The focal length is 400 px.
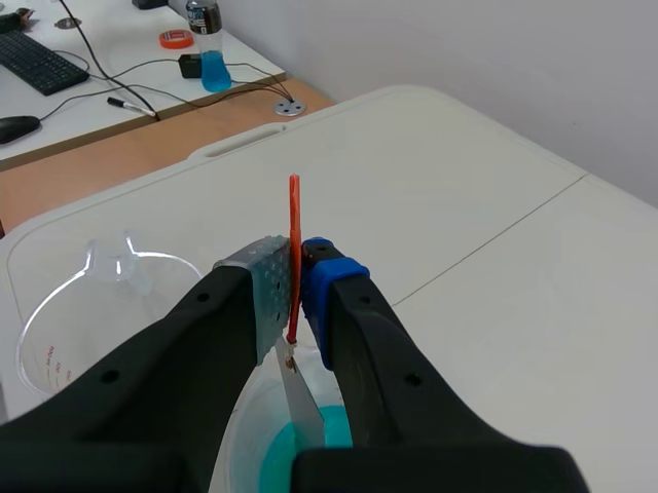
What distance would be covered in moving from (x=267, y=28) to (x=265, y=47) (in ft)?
0.195

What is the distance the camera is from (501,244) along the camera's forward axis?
0.372 metres

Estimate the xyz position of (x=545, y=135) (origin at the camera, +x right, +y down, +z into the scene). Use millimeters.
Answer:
(307, -159, 583)

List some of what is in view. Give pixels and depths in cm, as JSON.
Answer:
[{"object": "white desk", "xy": [114, 52], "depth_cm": 105.7}, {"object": "keyboard", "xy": [41, 64], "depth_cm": 97.7}, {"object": "bottle", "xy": [213, 57], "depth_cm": 90.2}]

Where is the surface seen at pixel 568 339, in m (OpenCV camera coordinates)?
(0.181, 0.074, 0.309)

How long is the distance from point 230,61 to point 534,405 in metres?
1.039

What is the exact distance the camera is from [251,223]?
374 millimetres

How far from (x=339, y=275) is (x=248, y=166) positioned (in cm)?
35.1

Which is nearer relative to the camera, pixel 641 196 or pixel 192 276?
pixel 192 276

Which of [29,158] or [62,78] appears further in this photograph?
[62,78]

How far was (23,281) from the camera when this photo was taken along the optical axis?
0.322 metres

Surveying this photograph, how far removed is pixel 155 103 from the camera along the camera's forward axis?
0.895m

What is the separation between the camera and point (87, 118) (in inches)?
33.35

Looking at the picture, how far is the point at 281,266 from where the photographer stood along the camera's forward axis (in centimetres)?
11.6

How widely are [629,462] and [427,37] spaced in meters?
0.636

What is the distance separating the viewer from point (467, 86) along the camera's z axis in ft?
2.125

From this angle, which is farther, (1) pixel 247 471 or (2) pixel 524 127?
(2) pixel 524 127

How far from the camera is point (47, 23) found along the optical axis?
3.852 ft
